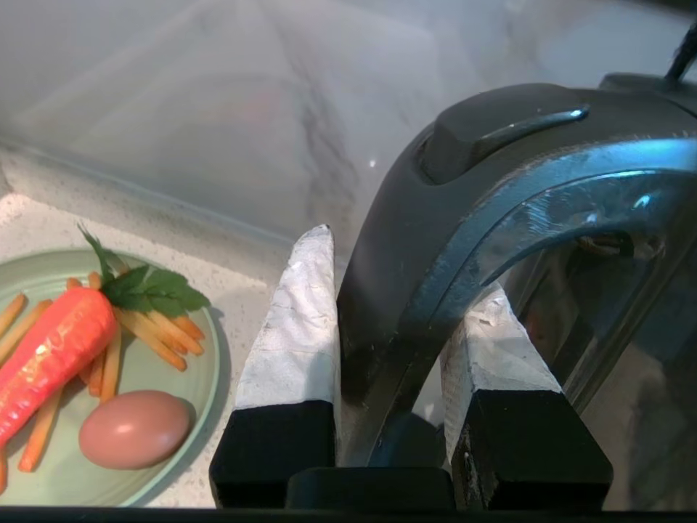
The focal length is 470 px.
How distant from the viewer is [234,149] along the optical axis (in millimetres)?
334

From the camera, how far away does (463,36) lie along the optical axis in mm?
242

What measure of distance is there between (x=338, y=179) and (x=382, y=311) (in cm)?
23.5

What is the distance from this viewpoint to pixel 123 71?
0.315 metres

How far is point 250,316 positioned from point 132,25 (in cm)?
21.5

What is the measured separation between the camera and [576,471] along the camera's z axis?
0.230 feet

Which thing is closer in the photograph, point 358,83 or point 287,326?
point 287,326

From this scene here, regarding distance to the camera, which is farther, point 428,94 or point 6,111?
point 6,111

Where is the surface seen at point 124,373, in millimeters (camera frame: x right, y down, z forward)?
(-154, 77, 319)

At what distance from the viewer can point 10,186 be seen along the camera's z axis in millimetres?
408

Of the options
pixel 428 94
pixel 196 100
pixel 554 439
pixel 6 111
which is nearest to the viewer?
pixel 554 439

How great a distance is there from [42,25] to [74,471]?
0.935 feet

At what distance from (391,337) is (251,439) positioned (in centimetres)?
3.6

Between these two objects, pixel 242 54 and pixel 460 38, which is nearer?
pixel 460 38

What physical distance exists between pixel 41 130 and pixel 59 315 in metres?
0.178

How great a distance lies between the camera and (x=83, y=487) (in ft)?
0.878

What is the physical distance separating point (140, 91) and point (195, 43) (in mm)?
63

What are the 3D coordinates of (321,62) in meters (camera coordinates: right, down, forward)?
(-0.016, -0.114, 0.273)

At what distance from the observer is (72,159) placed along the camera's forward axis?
387 mm

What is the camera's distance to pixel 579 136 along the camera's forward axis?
0.292 feet

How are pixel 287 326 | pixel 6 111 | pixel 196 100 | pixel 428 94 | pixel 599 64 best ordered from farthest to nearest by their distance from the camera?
pixel 6 111 → pixel 196 100 → pixel 428 94 → pixel 599 64 → pixel 287 326

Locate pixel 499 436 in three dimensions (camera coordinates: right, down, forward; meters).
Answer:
(0.024, 0.028, 0.076)

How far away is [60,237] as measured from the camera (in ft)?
1.284
